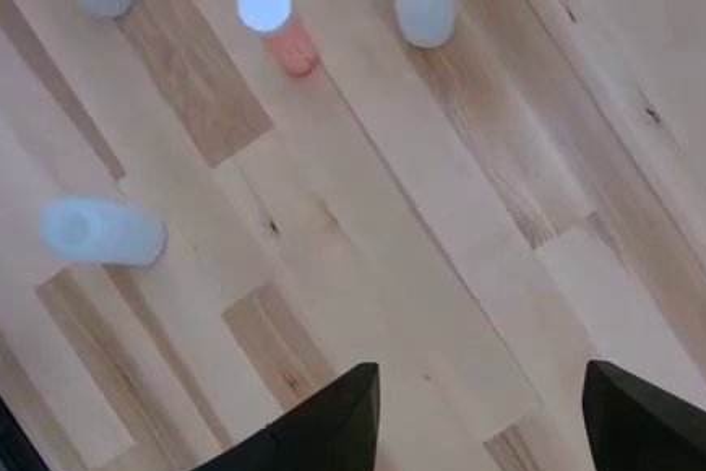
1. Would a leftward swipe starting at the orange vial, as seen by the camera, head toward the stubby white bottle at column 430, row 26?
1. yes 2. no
2
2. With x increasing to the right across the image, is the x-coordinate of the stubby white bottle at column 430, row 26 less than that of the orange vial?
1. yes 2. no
2
